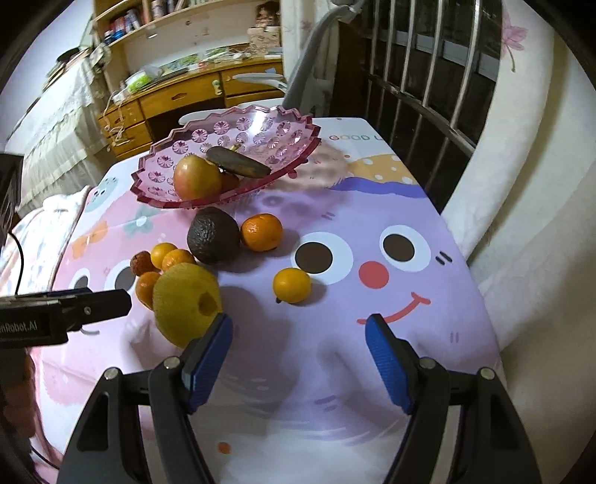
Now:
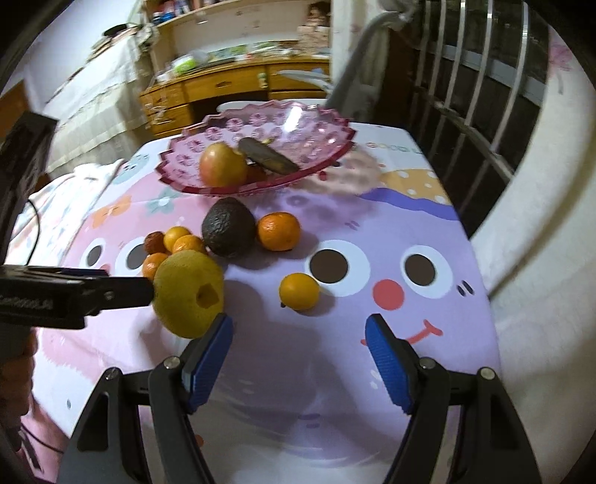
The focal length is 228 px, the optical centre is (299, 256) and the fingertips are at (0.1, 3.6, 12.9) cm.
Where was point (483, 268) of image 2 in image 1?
[457, 238]
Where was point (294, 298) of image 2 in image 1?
[288, 292]
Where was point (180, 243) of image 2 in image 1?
[169, 258]
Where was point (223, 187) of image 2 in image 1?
[201, 198]
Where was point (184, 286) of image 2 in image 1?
[185, 298]
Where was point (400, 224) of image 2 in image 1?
[373, 209]
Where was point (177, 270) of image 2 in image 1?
[176, 284]
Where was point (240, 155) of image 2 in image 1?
[212, 165]
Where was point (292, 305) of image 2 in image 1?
[287, 299]
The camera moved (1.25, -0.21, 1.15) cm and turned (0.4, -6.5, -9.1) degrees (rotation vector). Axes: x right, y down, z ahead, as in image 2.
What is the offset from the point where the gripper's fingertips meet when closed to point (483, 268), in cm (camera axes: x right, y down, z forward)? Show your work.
Match in image 1: (457, 238)
Lens distortion: too large to triangulate
Estimated depth ≈ 20.8 cm
Right of the camera ≈ 22.2 cm
Down from the camera ≈ 1.5 cm
From the fingertips = (right, down, depth) - fingertips = (22.2, 1.5, 20.8) - (0.1, 3.6, 12.9) = (22.1, -2.1, 7.9) cm
Between the fingers? no
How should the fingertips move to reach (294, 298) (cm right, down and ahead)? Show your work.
Match in image 1: (288, 292)
Lens distortion: small
Without the rotation = (288, 292) rotated by (-0.4, 6.5, 9.1) degrees = (308, 293)
Parallax in x = 308 - 294 = 14 px
Pixels from centre = 308 - 299 = 9 px
Depth = (focal length * move right - pixels from centre * move ahead) / parallax = (228 * 1.25 - 9 * 1.15) / 14 = (285 - 10.35) / 14 = 274.65 / 14 = 19.6 cm
Right of the camera = (x - centre x) * depth / focal length = (294 - 299) * 19.6 / 228 = -0.4 cm
Down from the camera = (y - centre y) * depth / focal length = (298 - 256) * 19.6 / 228 = 3.6 cm
From the fingertips = (right, down, depth) - fingertips = (-0.4, 3.6, 19.6) - (0.1, 3.6, 12.9) = (-0.5, 0.0, 6.7) cm
Between the fingers? no
